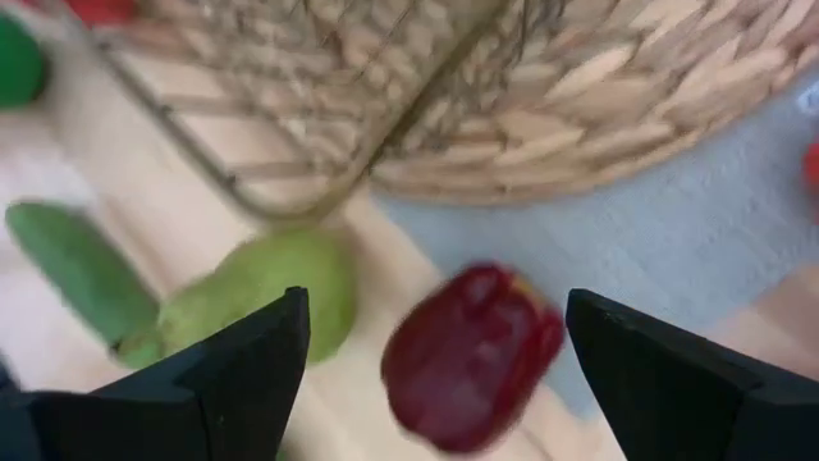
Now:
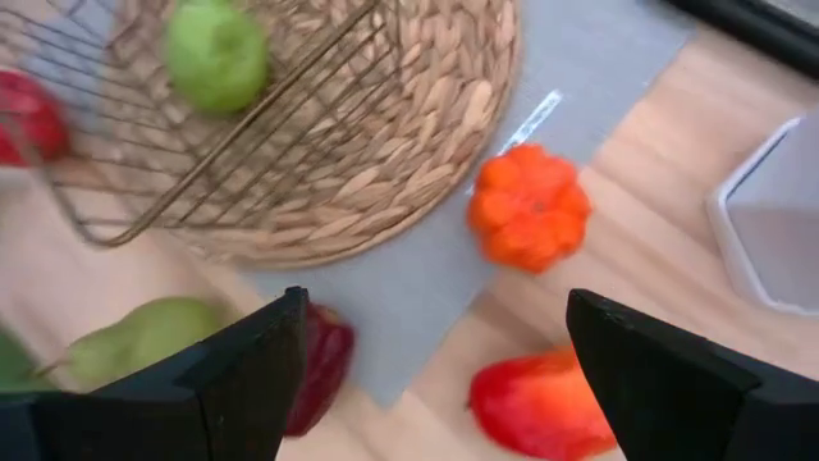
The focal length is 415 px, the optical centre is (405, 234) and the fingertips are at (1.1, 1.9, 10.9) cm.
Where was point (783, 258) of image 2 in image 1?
out of view
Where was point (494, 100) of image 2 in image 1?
out of view
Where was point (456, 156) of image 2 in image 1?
[796, 35]
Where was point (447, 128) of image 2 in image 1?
out of view
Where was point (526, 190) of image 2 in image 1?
out of view
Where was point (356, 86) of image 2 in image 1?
out of view
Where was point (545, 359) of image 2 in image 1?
out of view
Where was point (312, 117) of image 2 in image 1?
out of view
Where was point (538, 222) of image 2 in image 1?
out of view
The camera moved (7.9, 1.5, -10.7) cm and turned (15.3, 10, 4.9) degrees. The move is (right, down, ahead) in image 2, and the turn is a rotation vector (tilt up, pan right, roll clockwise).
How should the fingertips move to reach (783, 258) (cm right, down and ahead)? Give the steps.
Match in image 1: out of view, so can't triangulate
Estimated depth ~ 22.2 cm
Right of the camera ~ 20.5 cm
Down from the camera ~ 1.3 cm
Offset = (right, down, depth) - fingertips = (20.5, 1.3, 22.2) - (1.1, 1.9, 10.9) = (19.4, -0.6, 11.3) cm
Between the fingers? no
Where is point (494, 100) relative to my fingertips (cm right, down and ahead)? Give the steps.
Match in image 1: out of view, so can't triangulate
Estimated depth ~ 30.6 cm
Right of the camera = (x - centre x) * depth / focal length = (494 - 405) * 30.6 / 415 = 6.6 cm
Down from the camera = (y - centre y) * depth / focal length = (100 - 234) * 30.6 / 415 = -9.9 cm
Offset = (right, down, depth) - fingertips = (6.6, -9.9, 30.6) - (1.1, 1.9, 10.9) = (5.5, -11.8, 19.7) cm
Between the fingers? no
